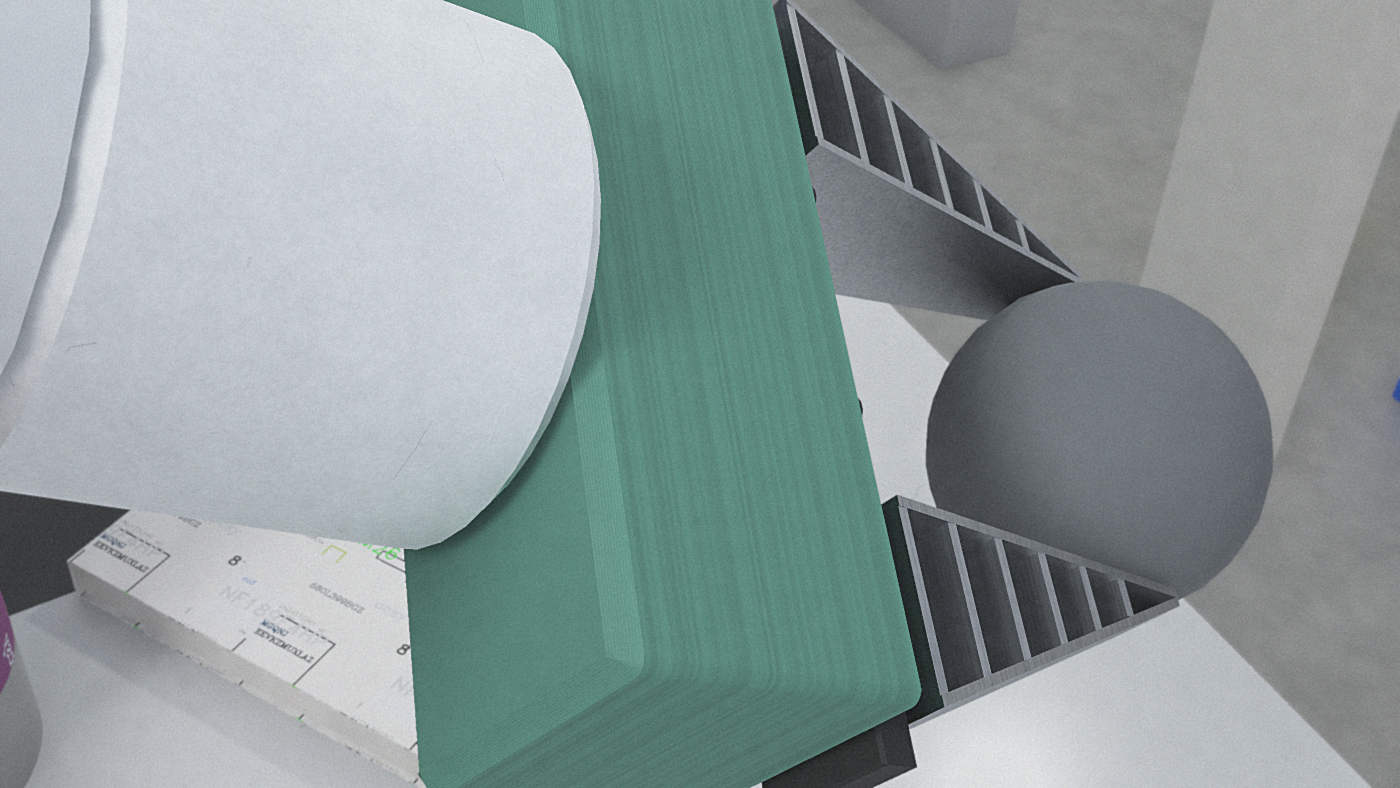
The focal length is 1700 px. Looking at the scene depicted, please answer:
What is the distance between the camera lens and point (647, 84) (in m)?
0.221

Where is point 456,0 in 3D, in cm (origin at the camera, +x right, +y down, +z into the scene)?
(-3.3, -5.4, 23.3)

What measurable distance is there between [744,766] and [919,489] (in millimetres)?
432

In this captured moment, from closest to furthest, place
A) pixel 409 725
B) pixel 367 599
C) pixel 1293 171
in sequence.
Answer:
pixel 409 725
pixel 367 599
pixel 1293 171

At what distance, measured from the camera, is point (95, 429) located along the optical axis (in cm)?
16.8

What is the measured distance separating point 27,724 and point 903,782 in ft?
0.885

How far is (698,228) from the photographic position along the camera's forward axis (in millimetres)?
213

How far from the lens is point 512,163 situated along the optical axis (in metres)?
0.183

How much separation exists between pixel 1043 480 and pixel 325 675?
32.9cm

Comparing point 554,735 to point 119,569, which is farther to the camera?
point 119,569

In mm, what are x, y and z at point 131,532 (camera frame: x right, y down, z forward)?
(-193, 47, 577)

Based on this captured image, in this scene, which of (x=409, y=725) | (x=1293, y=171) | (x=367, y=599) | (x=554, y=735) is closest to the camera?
(x=554, y=735)

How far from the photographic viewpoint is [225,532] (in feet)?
1.900

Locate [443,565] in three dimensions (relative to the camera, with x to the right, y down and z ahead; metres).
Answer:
(-0.031, 0.021, 0.207)

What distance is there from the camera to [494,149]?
18.2 centimetres

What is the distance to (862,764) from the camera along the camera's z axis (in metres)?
0.208

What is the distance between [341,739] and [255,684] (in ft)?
0.119

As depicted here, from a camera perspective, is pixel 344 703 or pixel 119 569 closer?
pixel 344 703

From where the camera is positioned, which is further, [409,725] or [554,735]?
[409,725]

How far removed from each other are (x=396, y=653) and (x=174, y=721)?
0.073 metres

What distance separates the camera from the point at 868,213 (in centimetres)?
26.5

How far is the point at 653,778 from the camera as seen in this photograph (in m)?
0.209

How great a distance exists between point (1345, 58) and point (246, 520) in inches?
59.15
